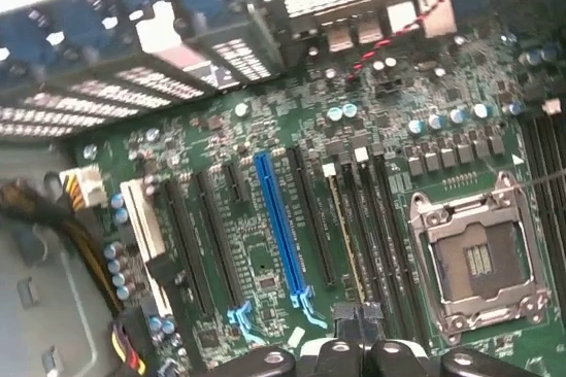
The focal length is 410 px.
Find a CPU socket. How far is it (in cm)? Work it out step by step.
Location: (481, 280)
Opposite edges: (463, 198), (494, 323)
Apparent size = sqrt((494 - 463)^2 + (323 - 198)^2) = 129 px
Real size: about 8.4 cm
Depth = focal length * real size / apparent size = 410 * 8.4 / 129 = 26.7 cm
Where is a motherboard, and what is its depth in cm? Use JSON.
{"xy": [420, 193], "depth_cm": 25.7}
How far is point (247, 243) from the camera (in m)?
0.26
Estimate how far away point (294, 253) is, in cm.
25.4
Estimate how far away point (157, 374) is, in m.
0.26
